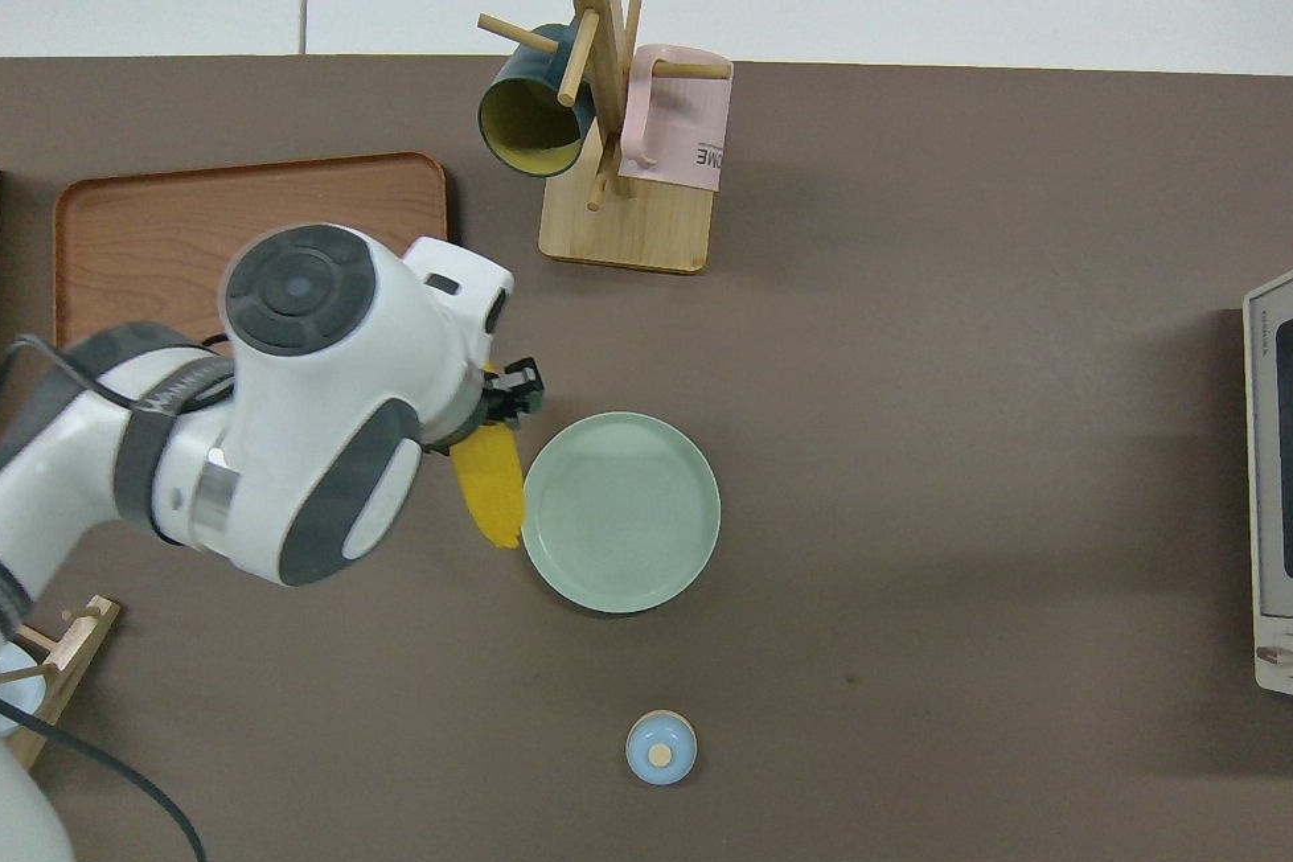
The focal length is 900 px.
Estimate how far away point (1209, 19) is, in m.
0.891
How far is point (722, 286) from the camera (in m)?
0.873
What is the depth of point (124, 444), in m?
0.427
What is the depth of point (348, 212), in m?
0.869
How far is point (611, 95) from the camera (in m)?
0.684
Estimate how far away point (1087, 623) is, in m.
0.842
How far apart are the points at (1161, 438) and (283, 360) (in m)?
0.771
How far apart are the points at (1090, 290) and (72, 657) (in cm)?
100.7
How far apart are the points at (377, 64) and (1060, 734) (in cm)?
91.6
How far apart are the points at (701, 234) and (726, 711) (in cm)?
45.3
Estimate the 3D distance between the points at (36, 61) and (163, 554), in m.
0.508
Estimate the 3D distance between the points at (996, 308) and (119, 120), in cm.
87.6
